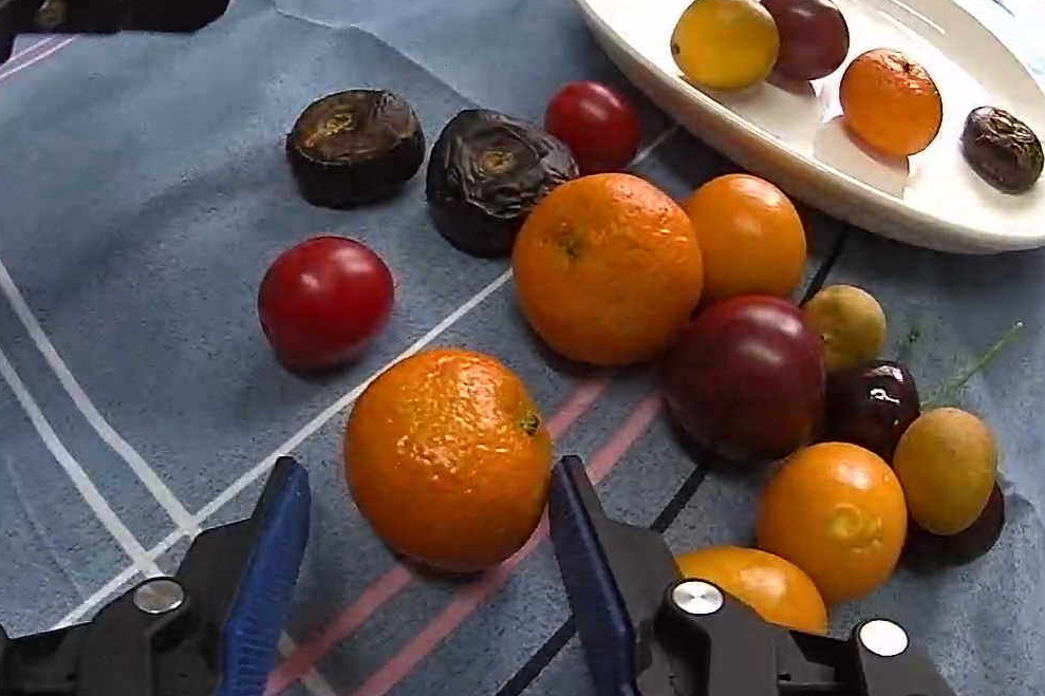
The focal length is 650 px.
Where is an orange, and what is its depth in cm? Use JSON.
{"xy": [605, 255], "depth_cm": 13.6}
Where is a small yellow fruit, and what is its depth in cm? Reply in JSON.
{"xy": [723, 36], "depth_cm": 19.6}
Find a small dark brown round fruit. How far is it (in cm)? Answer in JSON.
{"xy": [810, 26], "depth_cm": 19.9}
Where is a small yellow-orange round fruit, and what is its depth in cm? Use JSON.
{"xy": [770, 584], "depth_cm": 9.4}
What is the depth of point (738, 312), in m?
0.133
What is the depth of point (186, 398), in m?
0.151
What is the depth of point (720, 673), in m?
0.061
